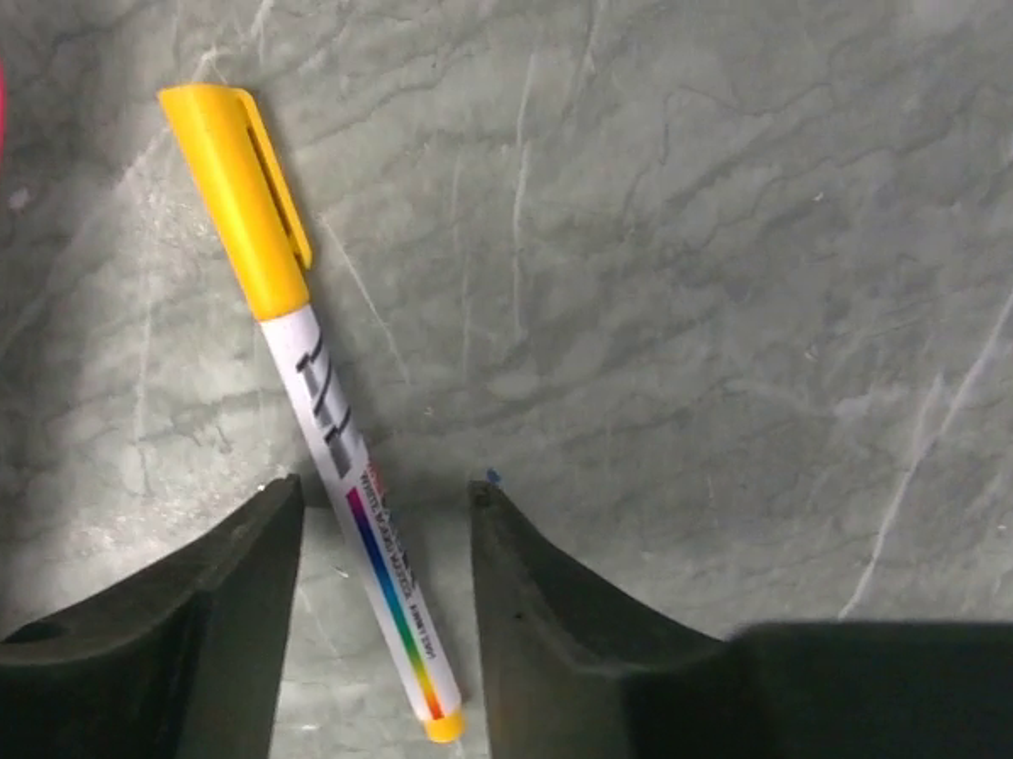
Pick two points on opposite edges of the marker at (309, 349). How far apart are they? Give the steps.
Actual size ≈ 13.9 cm
Endpoints: (200, 86), (462, 716)
Apparent size = √((462 - 200)² + (716 - 86)²) = 682 px
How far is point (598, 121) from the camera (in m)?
0.13
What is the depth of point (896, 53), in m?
0.12
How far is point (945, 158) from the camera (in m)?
0.13
